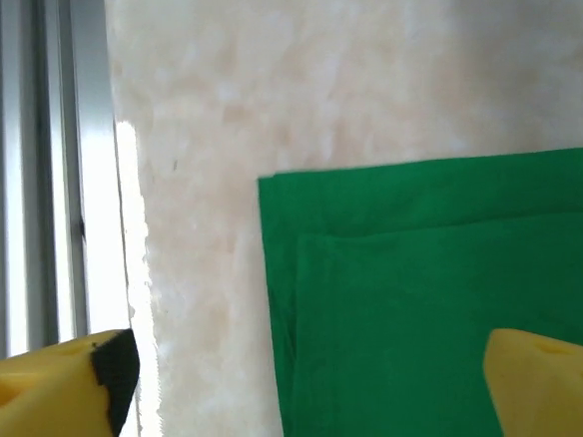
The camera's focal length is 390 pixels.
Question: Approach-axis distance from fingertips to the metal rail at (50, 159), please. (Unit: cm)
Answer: Roughly 12.3 centimeters.

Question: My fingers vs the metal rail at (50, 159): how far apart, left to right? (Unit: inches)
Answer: Left 5.3 inches.

